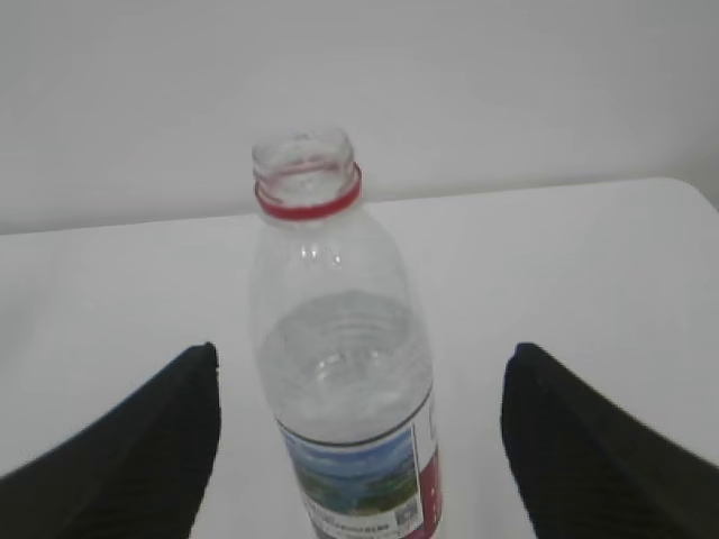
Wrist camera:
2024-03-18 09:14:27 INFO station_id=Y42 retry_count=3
[request] How far back from the lens is the bottle @ 347,460? No need to be exact.
[reply] approximately 7 in
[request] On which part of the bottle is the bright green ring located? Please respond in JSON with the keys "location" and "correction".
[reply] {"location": "neck", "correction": "The ring is red, not bright green."}
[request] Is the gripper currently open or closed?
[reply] The gripper is open.
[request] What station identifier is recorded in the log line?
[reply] The recorded station identifier is Y42.
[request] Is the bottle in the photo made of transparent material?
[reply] Yes, it is transparent.
[request] Compute the norm of the vector from the bottle @ 347,460 to the point at 171,332. No need to be exact.
[reply] approximately 11 in
